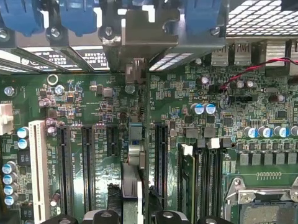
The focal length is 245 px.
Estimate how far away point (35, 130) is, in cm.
19.5
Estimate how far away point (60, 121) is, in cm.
20.6
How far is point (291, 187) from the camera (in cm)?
21.3
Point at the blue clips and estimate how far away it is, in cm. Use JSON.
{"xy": [78, 13], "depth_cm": 8.1}
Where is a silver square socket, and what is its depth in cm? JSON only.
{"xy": [267, 207], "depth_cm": 21.3}
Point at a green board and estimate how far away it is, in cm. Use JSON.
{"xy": [97, 111], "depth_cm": 20.6}
